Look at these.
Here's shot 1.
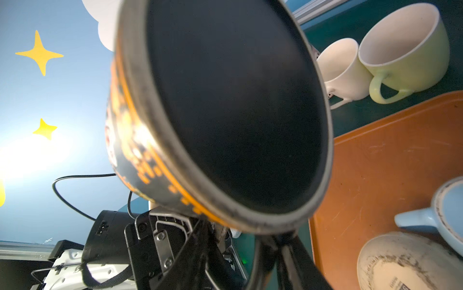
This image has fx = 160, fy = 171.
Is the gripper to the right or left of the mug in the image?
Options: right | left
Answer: left
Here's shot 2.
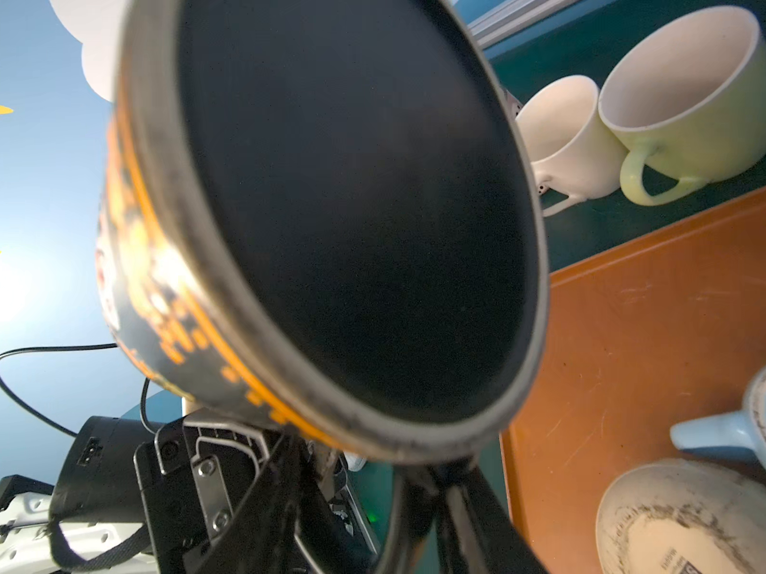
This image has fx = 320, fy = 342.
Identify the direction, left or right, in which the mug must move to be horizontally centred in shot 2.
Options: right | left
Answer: left
